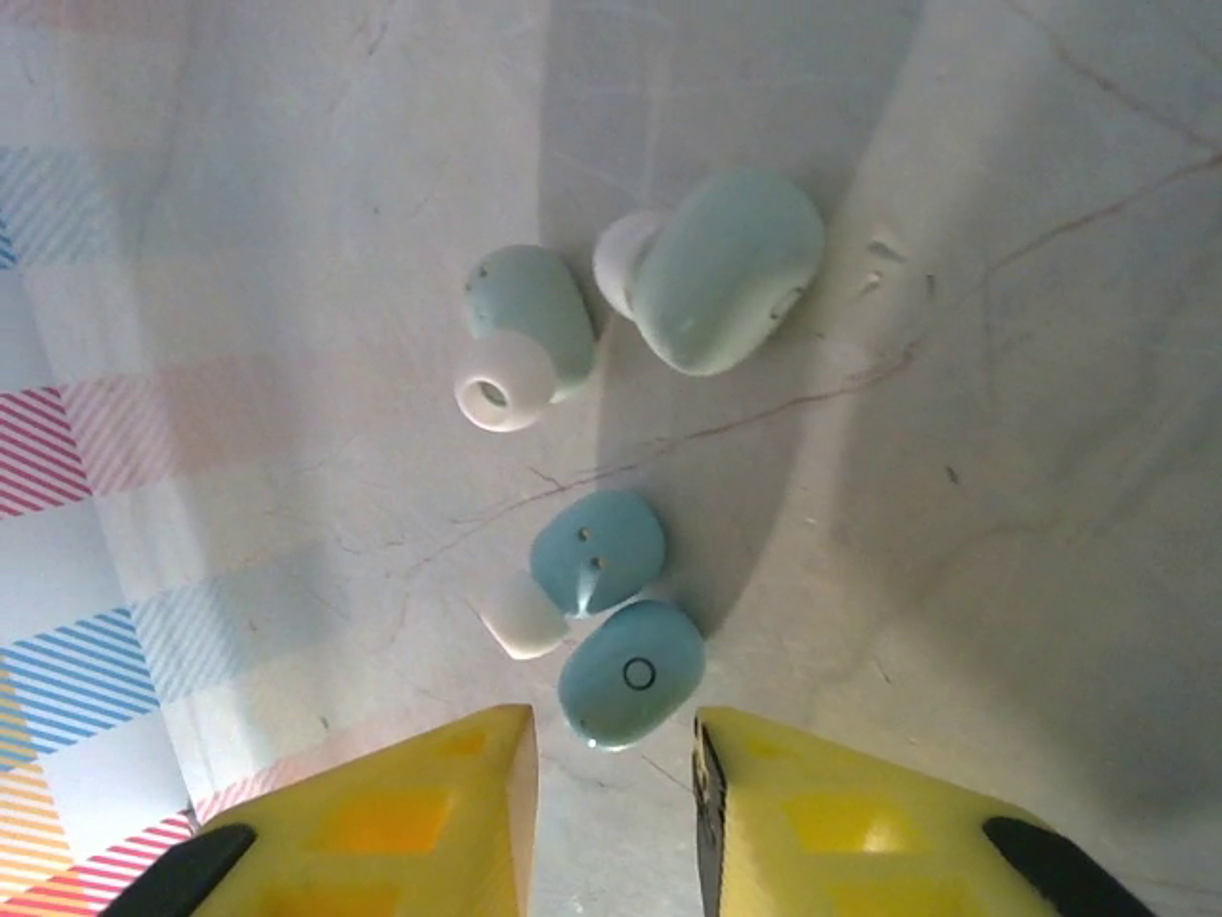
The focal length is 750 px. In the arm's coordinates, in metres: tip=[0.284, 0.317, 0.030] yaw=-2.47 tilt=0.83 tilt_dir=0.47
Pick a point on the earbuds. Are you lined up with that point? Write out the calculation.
Earbuds: pixel (627, 669)
Going straight down, the gripper lands at: (622, 739)
Offset right in the picture ≈ -0.002 m
Offset up in the picture ≈ 0.007 m
Picture right, in the arm's axes = (cos(yaw), sin(yaw)) = (cos(-2.47), sin(-2.47)) = (-0.783, -0.622)
Picture up, in the arm's axes = (-sin(yaw), cos(yaw)) = (0.622, -0.783)
Move = offset right * picture right + offset up * picture up = -0.002 * (-0.783, -0.622) + 0.007 * (0.622, -0.783) = (0.006, -0.004) m
New position = tip + move = (0.284, 0.317) + (0.006, -0.004) = (0.290, 0.313) m
Length of the move = sqrt(0.006^2 + (-0.004)^2) = 0.007 m
Lined up (within 0.02 m)? 0.007 < 0.02, so yes
